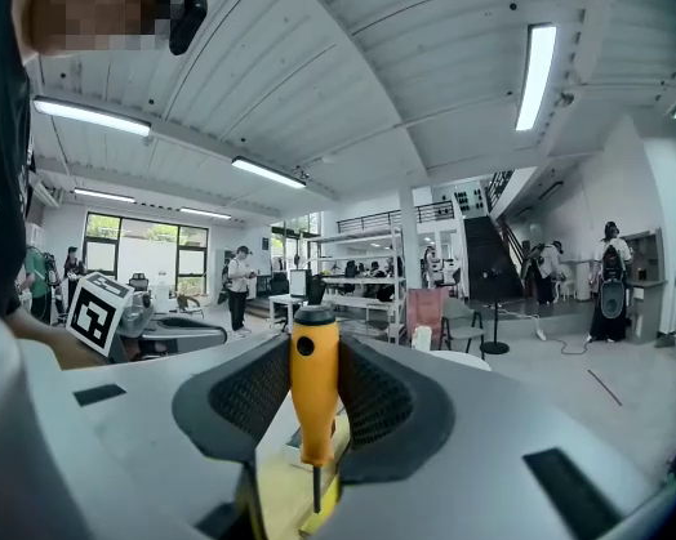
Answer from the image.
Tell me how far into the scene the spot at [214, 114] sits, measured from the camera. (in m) roughly 1.443m
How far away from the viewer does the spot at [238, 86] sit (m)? roughly 1.180m
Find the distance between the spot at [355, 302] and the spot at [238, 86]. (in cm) roughly 351.1cm
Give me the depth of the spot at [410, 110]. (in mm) roughly 1669mm
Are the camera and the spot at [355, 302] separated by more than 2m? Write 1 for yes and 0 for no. 1
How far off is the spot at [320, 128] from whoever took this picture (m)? roughly 1.955m
